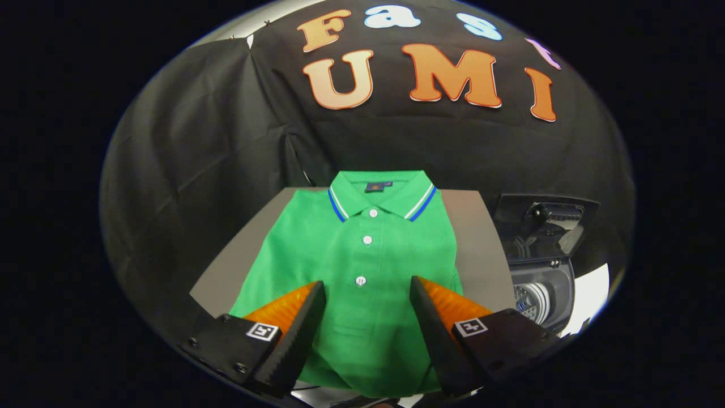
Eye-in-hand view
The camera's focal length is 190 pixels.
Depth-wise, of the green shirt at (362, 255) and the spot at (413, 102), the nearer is the green shirt at (362, 255).
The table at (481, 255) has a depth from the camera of 173 millimetres.
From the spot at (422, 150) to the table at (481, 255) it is 691 millimetres.
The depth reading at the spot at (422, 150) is 750 millimetres.
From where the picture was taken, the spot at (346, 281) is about 159 millimetres away.
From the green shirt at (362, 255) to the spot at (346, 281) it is 37 millimetres.
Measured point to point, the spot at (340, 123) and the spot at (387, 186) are 665 millimetres apart.
